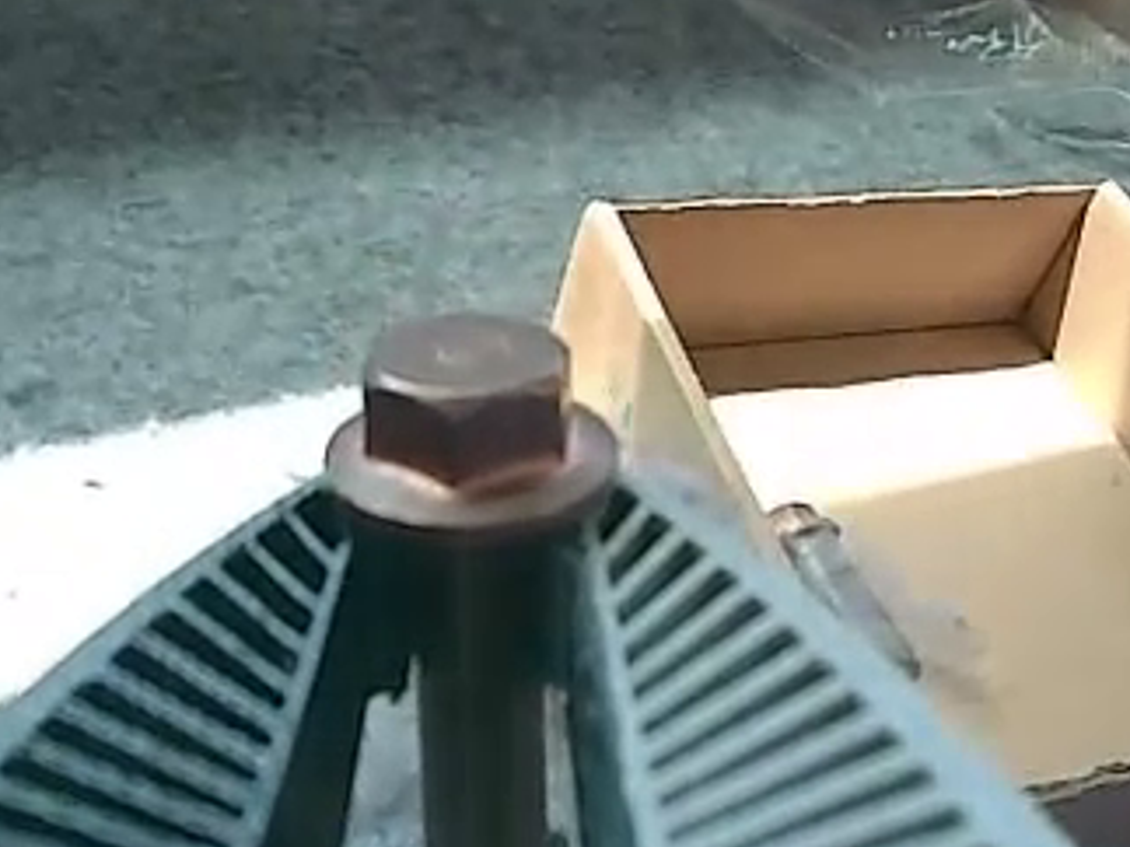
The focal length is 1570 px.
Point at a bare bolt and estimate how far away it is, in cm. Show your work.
Location: (463, 390)
Edge pixels: (365, 404), (565, 404)
Size in the image = 565 - 365 = 200 px
Physical size ≈ 1.4 cm
Distance = focal length * physical size / size in the image = 1570 * 1.4 / 200 = 11.0 cm
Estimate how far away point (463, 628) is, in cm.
11.0
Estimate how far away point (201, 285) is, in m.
0.392
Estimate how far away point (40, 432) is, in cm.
34.5
